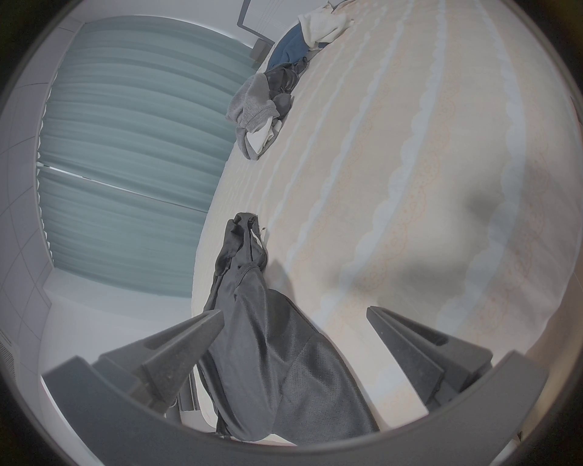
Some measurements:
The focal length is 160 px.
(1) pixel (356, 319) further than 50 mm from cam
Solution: Yes
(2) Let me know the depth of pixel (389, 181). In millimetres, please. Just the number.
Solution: 111
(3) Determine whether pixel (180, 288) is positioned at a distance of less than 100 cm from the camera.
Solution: No
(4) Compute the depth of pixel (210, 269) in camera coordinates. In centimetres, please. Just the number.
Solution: 60.5
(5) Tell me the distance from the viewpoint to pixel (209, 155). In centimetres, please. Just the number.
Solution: 134.3
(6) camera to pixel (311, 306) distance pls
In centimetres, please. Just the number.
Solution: 14.8
